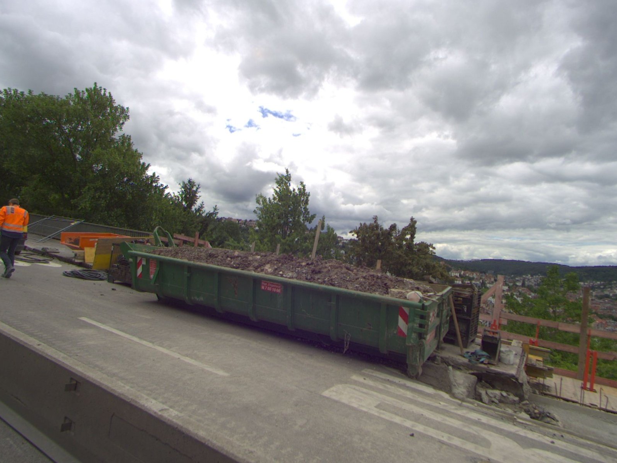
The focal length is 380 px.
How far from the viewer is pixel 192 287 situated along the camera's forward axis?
6.94 meters

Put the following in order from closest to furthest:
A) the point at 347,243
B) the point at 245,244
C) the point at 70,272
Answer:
the point at 70,272, the point at 347,243, the point at 245,244

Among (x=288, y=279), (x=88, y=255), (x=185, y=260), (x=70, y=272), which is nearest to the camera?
(x=288, y=279)

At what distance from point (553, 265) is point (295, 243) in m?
13.6

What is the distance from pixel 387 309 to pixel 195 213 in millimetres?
26906

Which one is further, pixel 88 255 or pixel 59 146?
pixel 59 146

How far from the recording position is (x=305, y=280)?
593cm

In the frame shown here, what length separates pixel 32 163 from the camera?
2348cm

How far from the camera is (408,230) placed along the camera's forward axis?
712 inches

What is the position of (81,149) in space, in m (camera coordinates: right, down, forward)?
(-13.42, -4.69, 22.40)

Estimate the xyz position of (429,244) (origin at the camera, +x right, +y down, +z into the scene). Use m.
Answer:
(5.25, 0.54, 16.68)

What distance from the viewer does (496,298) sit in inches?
381

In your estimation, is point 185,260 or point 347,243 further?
point 347,243

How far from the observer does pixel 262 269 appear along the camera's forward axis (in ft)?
21.6

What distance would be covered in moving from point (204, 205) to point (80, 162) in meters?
9.44

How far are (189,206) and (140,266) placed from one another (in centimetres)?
2684

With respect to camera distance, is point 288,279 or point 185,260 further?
point 185,260

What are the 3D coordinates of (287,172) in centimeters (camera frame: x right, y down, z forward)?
(-116, -313, 2119)

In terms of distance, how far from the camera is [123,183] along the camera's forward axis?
937 inches

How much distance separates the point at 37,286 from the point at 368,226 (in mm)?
13273

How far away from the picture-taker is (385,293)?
18.4 feet

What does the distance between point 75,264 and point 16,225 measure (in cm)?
475

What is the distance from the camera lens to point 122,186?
21.7 metres
